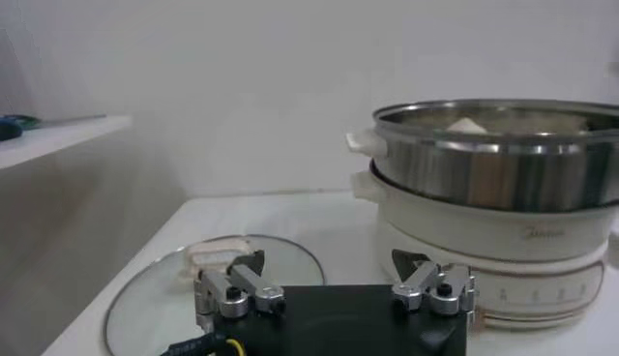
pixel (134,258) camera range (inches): 20.8
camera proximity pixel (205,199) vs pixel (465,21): pixel (465,21)
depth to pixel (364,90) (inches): 27.2
